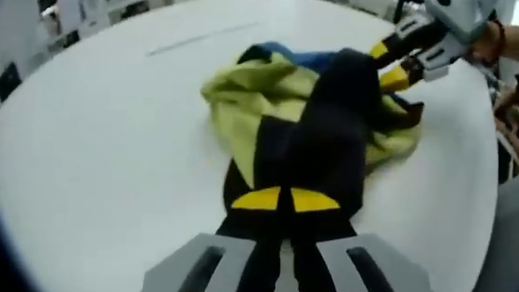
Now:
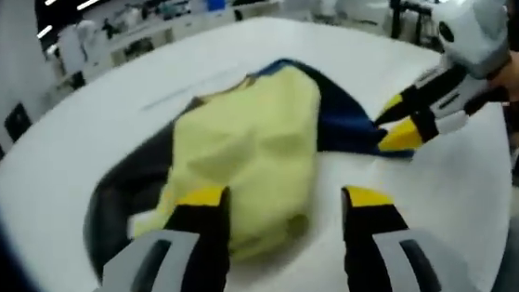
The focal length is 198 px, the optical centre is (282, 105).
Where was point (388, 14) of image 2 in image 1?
[391, 5]
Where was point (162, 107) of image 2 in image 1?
[173, 51]
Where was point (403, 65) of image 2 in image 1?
hidden
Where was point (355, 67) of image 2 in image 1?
[360, 38]
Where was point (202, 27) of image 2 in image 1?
out of view
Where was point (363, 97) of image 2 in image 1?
hidden
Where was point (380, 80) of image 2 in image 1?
hidden
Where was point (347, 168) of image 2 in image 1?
hidden
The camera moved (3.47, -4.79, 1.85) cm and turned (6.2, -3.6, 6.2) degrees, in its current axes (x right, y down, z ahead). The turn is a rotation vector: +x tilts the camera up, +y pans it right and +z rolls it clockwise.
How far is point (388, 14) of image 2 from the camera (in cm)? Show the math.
Same point in image 1: (391, 5)
Lens distortion: too large to triangulate
Estimated depth ≈ 164.3 cm
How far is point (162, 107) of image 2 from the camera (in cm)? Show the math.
Same point in image 1: (173, 51)
Lens distortion: too large to triangulate
Estimated depth ≈ 32.8 cm
